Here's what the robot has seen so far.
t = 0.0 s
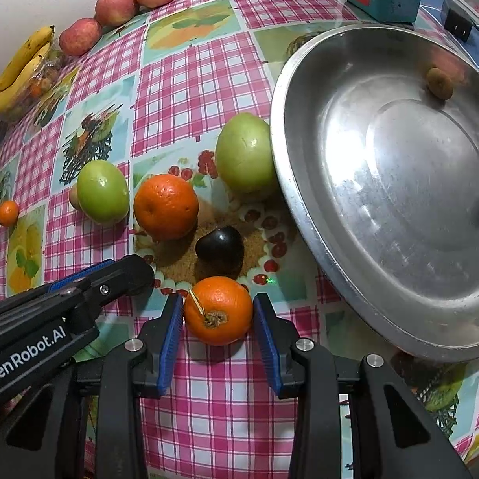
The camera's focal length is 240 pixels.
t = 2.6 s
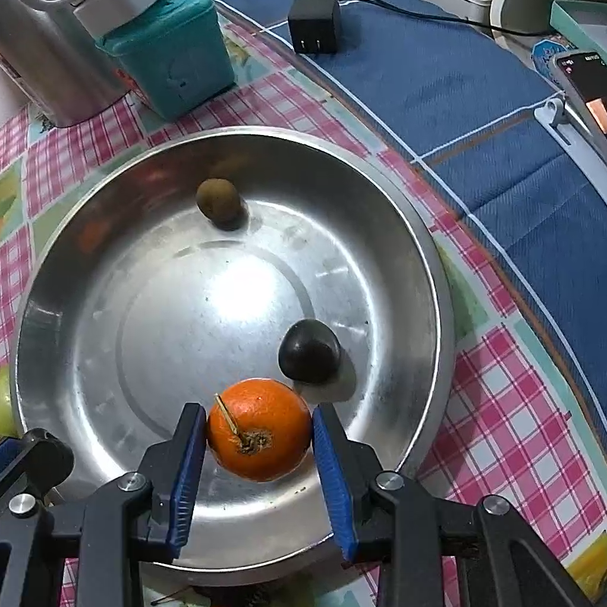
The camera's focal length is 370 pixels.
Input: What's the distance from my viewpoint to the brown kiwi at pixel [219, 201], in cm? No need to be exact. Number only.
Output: 20
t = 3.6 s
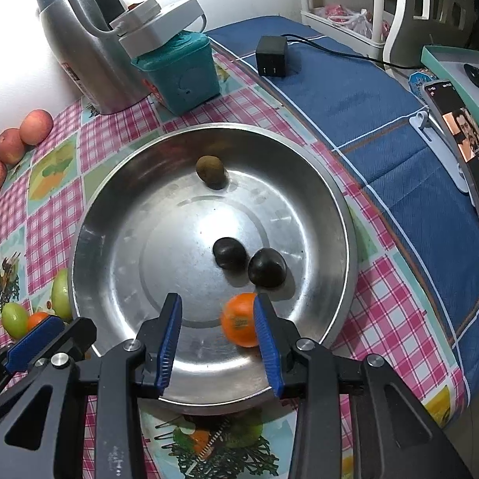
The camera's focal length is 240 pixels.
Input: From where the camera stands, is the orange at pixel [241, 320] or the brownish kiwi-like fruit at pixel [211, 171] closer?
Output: orange
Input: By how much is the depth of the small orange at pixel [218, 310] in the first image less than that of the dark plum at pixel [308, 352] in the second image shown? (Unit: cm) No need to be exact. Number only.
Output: 4
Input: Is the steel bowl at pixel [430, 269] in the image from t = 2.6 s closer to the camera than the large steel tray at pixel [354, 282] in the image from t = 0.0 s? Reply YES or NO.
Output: NO.
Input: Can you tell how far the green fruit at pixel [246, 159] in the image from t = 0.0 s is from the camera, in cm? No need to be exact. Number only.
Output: 11
